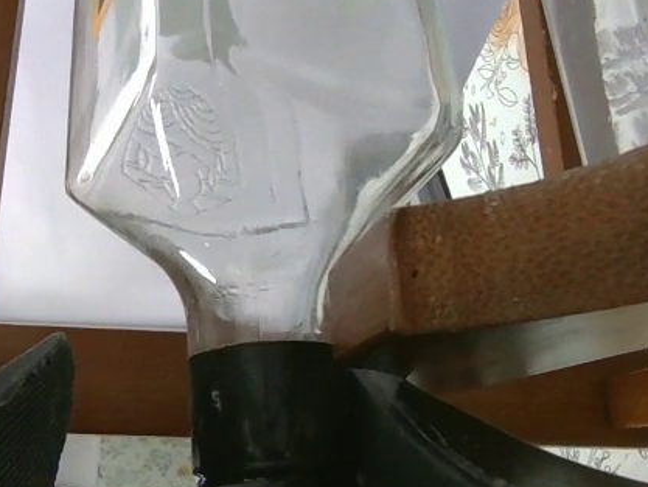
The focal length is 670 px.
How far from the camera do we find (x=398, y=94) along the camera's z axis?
12.8cm

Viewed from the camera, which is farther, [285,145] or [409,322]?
[285,145]

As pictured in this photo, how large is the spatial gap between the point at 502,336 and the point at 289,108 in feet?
0.198

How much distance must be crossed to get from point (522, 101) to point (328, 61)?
24.7 cm

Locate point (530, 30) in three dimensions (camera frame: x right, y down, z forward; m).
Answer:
(0.074, -0.078, 0.265)

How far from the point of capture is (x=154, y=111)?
0.120 metres

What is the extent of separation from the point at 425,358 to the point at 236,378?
37mm

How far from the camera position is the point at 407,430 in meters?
0.094

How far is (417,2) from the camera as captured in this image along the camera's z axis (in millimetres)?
132

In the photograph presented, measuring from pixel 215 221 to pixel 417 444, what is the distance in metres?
0.053

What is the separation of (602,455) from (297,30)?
22.8cm

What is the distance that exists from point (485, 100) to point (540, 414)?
22.4 centimetres

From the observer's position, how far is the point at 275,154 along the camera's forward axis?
12.1 centimetres

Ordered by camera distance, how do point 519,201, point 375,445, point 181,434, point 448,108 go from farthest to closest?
point 181,434 → point 448,108 → point 375,445 → point 519,201

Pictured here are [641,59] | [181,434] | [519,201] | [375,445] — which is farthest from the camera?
[641,59]

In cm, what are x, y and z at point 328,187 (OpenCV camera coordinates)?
(0.0, -1.0, 12.3)

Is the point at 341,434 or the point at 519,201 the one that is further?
the point at 341,434

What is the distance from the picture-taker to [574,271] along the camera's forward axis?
0.236ft

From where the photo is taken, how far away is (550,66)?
0.252m

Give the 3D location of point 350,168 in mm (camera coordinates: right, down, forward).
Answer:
(4, -13, 124)

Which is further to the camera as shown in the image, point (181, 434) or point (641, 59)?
point (641, 59)

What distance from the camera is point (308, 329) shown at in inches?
4.77

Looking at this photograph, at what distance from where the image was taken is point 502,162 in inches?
14.47
